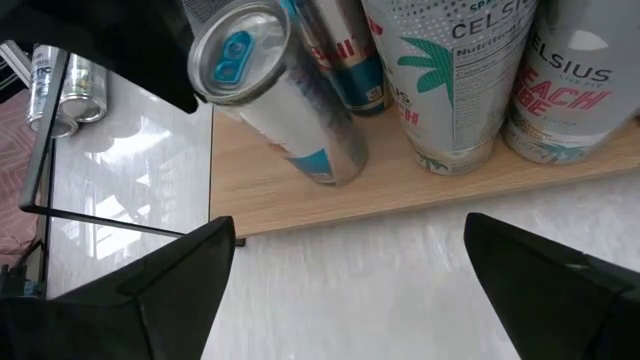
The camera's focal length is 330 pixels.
nearer to lens (the surface at (164, 105) / the surface at (546, 84)): The surface at (546, 84).
nearer to lens (the surface at (338, 259) / the surface at (548, 291)): The surface at (548, 291).
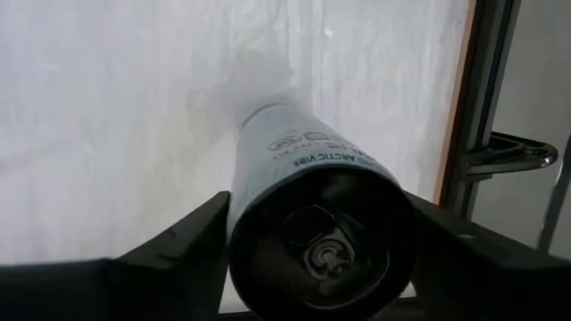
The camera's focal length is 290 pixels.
nearer to lens (the surface at (24, 50) / the surface at (274, 258)): The surface at (274, 258).
nearer to lens (the surface at (339, 176) / the surface at (486, 174)): The surface at (339, 176).
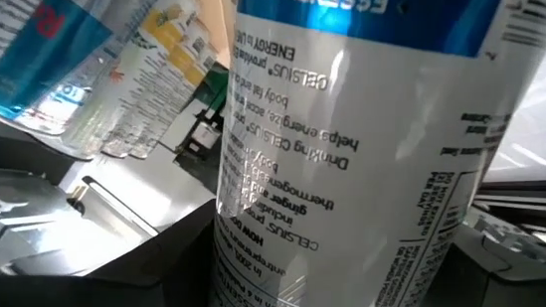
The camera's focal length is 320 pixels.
nearer to lens (the surface at (179, 252) / the surface at (58, 119)): The surface at (179, 252).
nearer to lens (the surface at (14, 230) / the surface at (226, 211)): The surface at (226, 211).
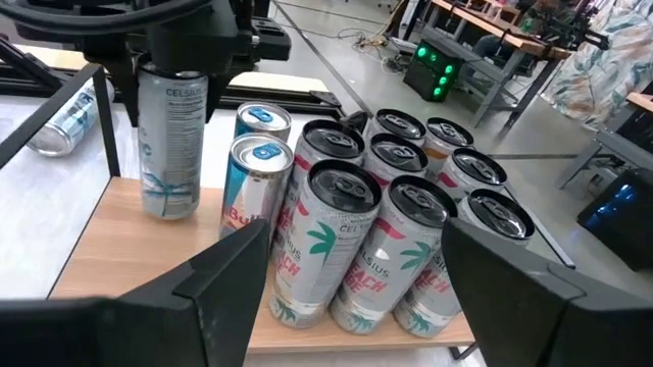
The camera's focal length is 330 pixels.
nearer to lens (the surface at (452, 77) / the surface at (591, 222)): The surface at (591, 222).
nearer to lens (the surface at (566, 144) / the surface at (536, 162)): The surface at (536, 162).
